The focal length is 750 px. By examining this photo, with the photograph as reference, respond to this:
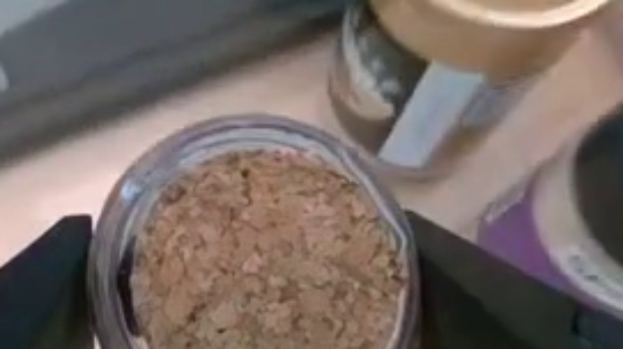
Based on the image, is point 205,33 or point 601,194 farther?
point 205,33

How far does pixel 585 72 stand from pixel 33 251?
9.97 inches

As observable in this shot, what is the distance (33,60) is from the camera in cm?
25.0

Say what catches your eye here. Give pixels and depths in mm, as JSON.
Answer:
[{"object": "cork-topped jar", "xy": [263, 281], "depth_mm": 86}]

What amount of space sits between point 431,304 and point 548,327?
0.017m

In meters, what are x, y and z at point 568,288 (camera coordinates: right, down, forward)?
(0.060, 0.027, 0.198)

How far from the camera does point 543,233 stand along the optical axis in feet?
0.643

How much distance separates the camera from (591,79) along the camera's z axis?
29.7cm

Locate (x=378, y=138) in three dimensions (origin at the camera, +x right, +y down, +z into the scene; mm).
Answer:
(20, -12, 249)

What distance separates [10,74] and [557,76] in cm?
20.1

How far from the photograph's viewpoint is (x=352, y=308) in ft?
0.288

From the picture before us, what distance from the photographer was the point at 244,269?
8.6 centimetres

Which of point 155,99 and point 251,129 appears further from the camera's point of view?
point 155,99

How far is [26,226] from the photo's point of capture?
0.835 ft

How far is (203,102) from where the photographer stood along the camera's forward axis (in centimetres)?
27.8

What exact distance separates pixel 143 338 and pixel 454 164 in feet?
0.632

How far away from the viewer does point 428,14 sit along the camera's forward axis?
17.7 centimetres

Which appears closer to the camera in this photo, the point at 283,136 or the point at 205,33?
the point at 283,136
